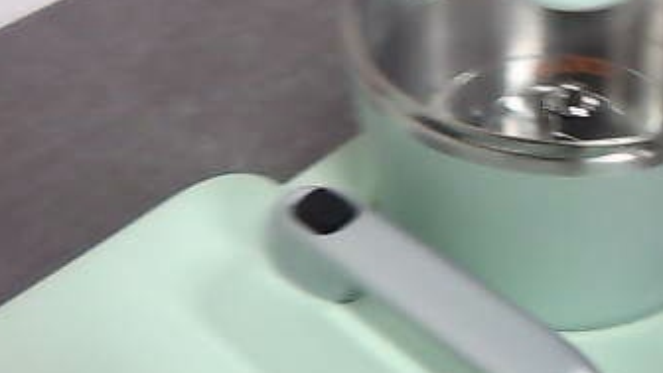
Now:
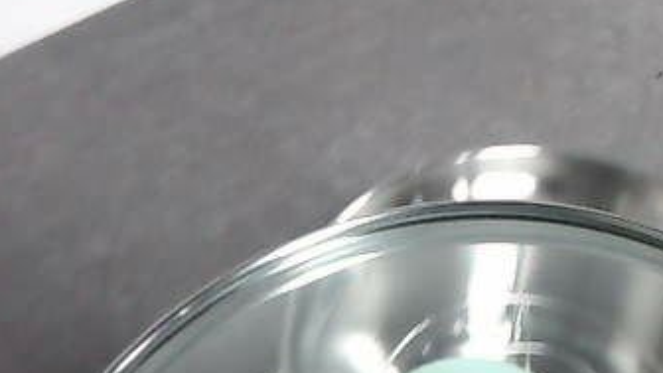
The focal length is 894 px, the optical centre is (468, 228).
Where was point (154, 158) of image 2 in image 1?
[230, 42]
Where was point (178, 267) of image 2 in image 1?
[255, 114]
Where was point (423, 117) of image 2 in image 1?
out of view
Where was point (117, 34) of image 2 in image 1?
out of view
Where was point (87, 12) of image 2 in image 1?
out of view
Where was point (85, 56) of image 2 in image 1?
out of view
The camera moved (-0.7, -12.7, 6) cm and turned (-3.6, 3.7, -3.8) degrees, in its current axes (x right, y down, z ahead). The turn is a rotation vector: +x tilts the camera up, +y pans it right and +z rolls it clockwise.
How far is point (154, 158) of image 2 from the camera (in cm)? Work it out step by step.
In image 1: (230, 42)
Lens distortion: small
Corrected for the turn = (230, 42) rotated by (3.6, -3.7, 3.8) degrees = (178, -40)
Parallax in y = -40 - 158 = -198 px
Pixels from centre = -40 - 228 = -268 px
Depth = (focal length * move down - pixels from centre * move ahead) / parallax = (894 * (-12.7) - (-268) * 6) / (-198) = (-11353.8 - (-1608)) / (-198) = -9745.8 / (-198) = 49.2 cm
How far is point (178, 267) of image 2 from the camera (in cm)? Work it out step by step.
In image 1: (255, 114)
Lens distortion: small
Corrected for the turn = (255, 114) rotated by (3.6, -3.7, 3.8) degrees = (201, 38)
Parallax in y = 38 - 267 = -229 px
Pixels from centre = 38 - 228 = -190 px
Depth = (focal length * move down - pixels from centre * move ahead) / parallax = (894 * (-12.7) - (-190) * 6) / (-229) = (-11353.8 - (-1140)) / (-229) = -10213.8 / (-229) = 44.6 cm
